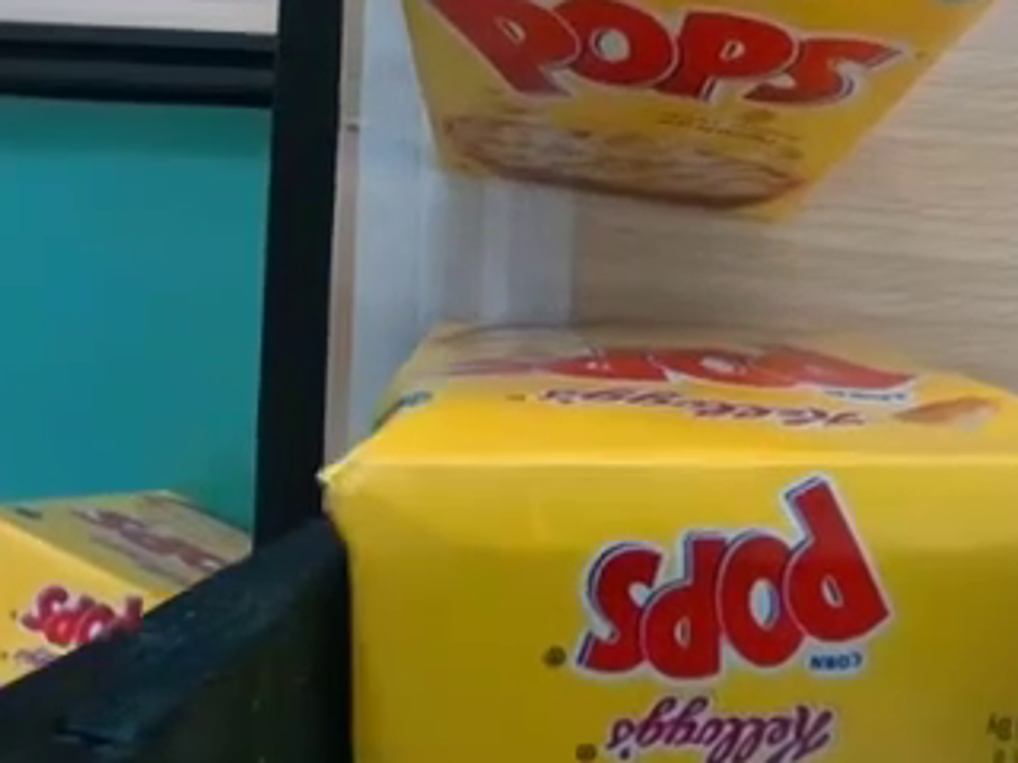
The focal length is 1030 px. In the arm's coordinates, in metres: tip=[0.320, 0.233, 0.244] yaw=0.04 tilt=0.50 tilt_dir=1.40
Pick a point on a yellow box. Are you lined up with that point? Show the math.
Yellow box: at (733, 621)
Where the gripper would land: (705, 540)
Error right in the picture ≈ -0.003 m
Error up in the picture ≈ -0.005 m
Picture right, in the arm's axes = (cos(yaw), sin(yaw)) = (cos(0.04), sin(0.04)) = (0.999, 0.040)
Picture up, in the arm's axes = (-sin(yaw), cos(yaw)) = (-0.040, 0.999)
Move = error right × picture right + error up × picture up = -0.003 × (0.999, 0.040) + (-0.005) × (-0.040, 0.999) = (-0.003, -0.005) m
New position = tip + move = (0.320, 0.233) + (-0.003, -0.005) = (0.317, 0.228) m
Distance to move = √((-0.003)² + (-0.005)²) = 0.006 m
Lined up (within 0.02 m)? 0.006 < 0.02, so yes
